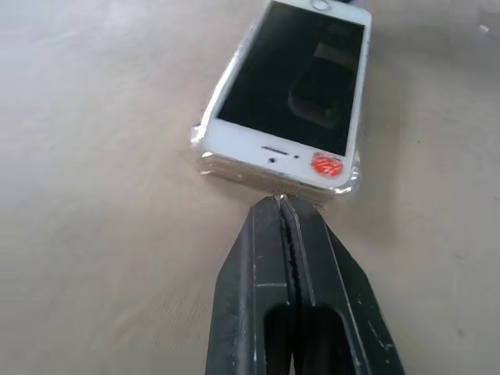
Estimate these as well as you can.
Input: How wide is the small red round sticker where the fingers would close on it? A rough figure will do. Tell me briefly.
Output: Something like 0.01 metres.
